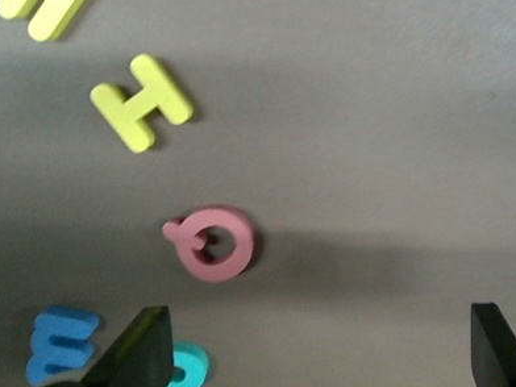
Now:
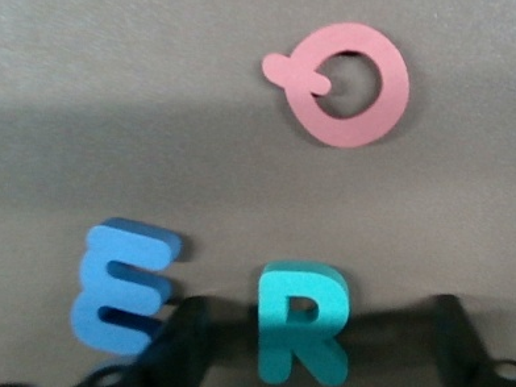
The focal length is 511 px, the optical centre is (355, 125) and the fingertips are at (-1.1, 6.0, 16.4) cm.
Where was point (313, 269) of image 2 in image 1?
[185, 349]
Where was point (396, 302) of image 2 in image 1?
[239, 373]
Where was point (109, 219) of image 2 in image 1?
[49, 307]
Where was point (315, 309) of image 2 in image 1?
[183, 374]
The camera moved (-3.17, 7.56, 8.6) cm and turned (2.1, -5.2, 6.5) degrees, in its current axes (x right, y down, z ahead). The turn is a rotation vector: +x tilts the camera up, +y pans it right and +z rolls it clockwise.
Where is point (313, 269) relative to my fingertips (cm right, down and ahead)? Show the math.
Same point in image 1: (185, 349)
Lens distortion: small
Corrected for the turn = (185, 349) rotated by (-2.1, 5.2, -6.5) degrees = (260, 381)
Parallax in y = 381 − 269 = 112 px
Pixels from centre = 381 − 125 = 256 px
Depth = (focal length × move down − pixels from centre × move ahead) / parallax = (511 × 7.56 − 256 × 8.6) / 112 = (3863.16 − 2201.6) / 112 = 1661.56 / 112 = 14.8 cm
Right of the camera = (x − centre x) × depth / focal length = (313 − 355) × 14.8 / 511 = -1.2 cm
Down from the camera = (y − centre y) × depth / focal length = (269 − 125) × 14.8 / 511 = 4.2 cm
From the fingertips = (right, down, depth) − fingertips = (-1.2, 4.2, 14.8) − (-1.1, 6.0, 16.4) = (-0.1, -1.8, -1.6) cm
Between the fingers? no
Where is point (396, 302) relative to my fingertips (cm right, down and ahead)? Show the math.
Same point in image 1: (239, 373)
Lens distortion: small
Corrected for the turn = (239, 373) rotated by (-2.1, 5.2, -6.5) degrees = (315, 402)
Parallax in y = 402 − 302 = 100 px
Pixels from centre = 402 − 125 = 277 px
Depth = (focal length × move down − pixels from centre × move ahead) / parallax = (511 × 7.56 − 277 × 8.6) / 100 = (3863.16 − 2382.2) / 100 = 1480.96 / 100 = 14.8 cm
Right of the camera = (x − centre x) × depth / focal length = (396 − 355) × 14.8 / 511 = 1.2 cm
Down from the camera = (y − centre y) × depth / focal length = (302 − 125) × 14.8 / 511 = 5.1 cm
From the fingertips = (right, down, depth) − fingertips = (1.2, 5.1, 14.8) − (-1.1, 6.0, 16.4) = (2.3, -0.9, -1.6) cm
Between the fingers? maybe
